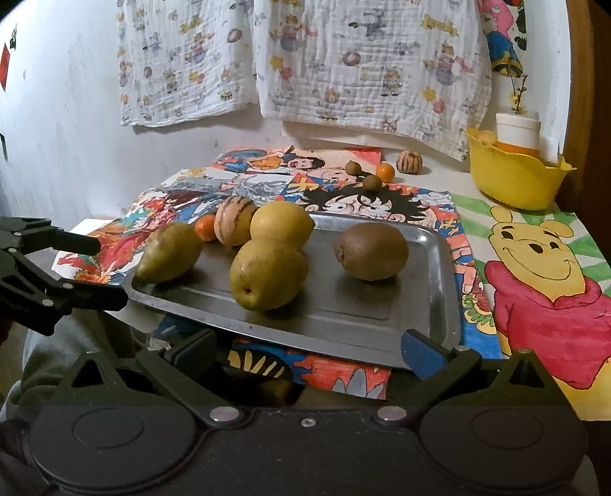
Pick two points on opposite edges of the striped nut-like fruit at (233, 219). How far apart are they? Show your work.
True size ≈ 5.3 cm
Edge pixels: (228, 245), (239, 196)
Size in the image = √((239 - 228)² + (245 - 196)²) = 50 px
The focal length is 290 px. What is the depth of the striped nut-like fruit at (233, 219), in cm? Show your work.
Distance from the camera = focal length × true size / size in the image = 290 × 5.3 / 50 = 30.7 cm
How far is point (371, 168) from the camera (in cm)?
53.2
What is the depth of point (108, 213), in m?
0.992
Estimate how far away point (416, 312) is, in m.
0.216
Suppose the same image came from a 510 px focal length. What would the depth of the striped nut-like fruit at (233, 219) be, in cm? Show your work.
Distance from the camera = focal length × true size / size in the image = 510 × 5.3 / 50 = 54.1 cm
